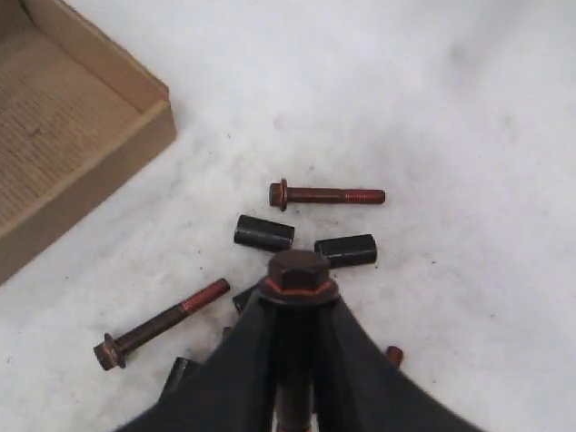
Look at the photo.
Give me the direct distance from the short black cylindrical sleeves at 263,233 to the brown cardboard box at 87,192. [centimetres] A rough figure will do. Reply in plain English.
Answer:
Straight-line distance, the short black cylindrical sleeves at 263,233 to the brown cardboard box at 87,192: 10 centimetres.
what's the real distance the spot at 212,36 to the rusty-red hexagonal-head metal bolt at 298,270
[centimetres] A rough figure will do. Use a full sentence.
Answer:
The 3D distance between the spot at 212,36 and the rusty-red hexagonal-head metal bolt at 298,270 comes to 31 centimetres.
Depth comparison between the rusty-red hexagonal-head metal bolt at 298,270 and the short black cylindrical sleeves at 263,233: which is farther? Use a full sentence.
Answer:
Looking at the rusty-red hexagonal-head metal bolt at 298,270 and the short black cylindrical sleeves at 263,233, the one further back is the short black cylindrical sleeves.
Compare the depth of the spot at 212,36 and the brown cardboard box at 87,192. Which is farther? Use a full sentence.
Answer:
Between the spot at 212,36 and the brown cardboard box at 87,192, the greater distance from the camera belongs to the spot at 212,36.
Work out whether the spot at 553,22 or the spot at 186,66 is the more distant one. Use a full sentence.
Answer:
Between the spot at 553,22 and the spot at 186,66, the one lying at greater depth is the spot at 553,22.
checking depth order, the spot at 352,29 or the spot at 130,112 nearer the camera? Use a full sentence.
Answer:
Of the spot at 130,112 and the spot at 352,29, the one nearer the lens is the spot at 130,112.
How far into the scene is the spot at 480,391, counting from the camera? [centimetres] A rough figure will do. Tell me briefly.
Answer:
The spot at 480,391 is at a depth of 26 centimetres.
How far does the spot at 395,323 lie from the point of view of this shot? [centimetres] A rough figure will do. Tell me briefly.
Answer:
The spot at 395,323 sits 28 centimetres from the camera.
